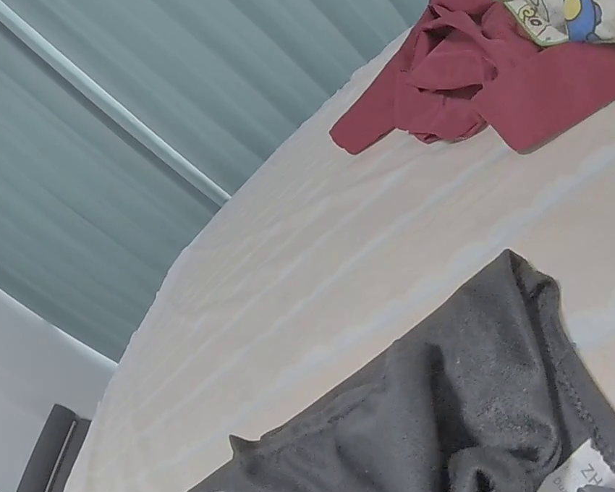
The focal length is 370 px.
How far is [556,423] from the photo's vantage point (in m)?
0.091

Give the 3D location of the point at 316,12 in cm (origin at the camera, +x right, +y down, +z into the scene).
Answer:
(0.1, -89.4, 136.4)

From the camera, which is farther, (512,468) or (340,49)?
(340,49)

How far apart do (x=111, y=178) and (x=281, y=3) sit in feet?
3.590

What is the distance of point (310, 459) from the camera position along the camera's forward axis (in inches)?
6.47

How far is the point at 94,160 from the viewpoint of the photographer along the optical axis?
1746 mm

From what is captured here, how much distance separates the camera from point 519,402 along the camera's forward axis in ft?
0.345

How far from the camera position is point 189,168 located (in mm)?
1733

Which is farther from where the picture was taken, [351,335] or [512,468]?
[351,335]

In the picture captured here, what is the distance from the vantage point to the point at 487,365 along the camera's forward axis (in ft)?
0.404

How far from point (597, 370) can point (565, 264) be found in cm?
5.2

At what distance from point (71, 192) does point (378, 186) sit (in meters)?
1.969

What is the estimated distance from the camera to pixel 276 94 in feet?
5.043

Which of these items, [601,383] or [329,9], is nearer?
[601,383]

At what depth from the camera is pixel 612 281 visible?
0.359 feet

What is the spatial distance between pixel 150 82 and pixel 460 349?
5.737 ft

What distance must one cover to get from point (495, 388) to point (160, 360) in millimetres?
630

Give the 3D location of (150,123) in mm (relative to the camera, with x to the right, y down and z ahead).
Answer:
(-700, -543, 1640)

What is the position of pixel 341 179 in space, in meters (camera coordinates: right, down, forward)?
(0.039, -0.079, 0.451)

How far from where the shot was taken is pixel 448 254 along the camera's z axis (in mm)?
199

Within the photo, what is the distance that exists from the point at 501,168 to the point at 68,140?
199.7cm

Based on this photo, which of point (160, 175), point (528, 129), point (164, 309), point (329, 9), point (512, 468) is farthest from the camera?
point (160, 175)

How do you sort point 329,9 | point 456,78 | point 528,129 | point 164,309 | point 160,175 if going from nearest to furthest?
point 528,129 < point 456,78 < point 164,309 < point 329,9 < point 160,175
